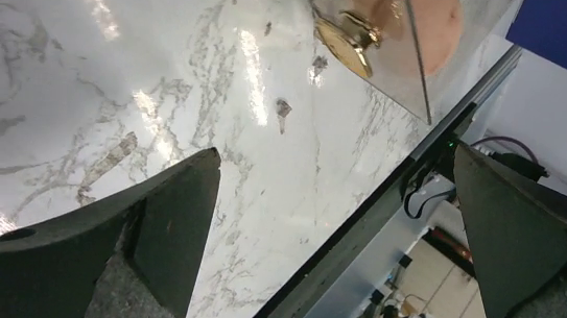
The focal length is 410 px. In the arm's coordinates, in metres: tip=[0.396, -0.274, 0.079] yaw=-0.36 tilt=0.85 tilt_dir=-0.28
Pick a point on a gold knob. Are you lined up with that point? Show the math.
Gold knob: at (349, 39)
Where the gripper would land if lowered vertically: (218, 70)
Gap right in the image ≈ 0.039 m
Gap up in the image ≈ 0.016 m
Image right, in the arm's axes = (cos(yaw), sin(yaw)) = (cos(-0.36), sin(-0.36)) = (0.936, -0.352)
Image up, in the arm's axes = (-sin(yaw), cos(yaw)) = (0.352, 0.936)
Move = gap right × image right + gap up × image up = 0.039 × (0.936, -0.352) + 0.016 × (0.352, 0.936) = (0.042, 0.001) m
New position = tip + move = (0.396, -0.274) + (0.042, 0.001) = (0.438, -0.273) m
Length of the move = √(0.042² + 0.001²) = 0.042 m
Lined up (within 0.02 m)? 0.042 ≥ 0.02, so no
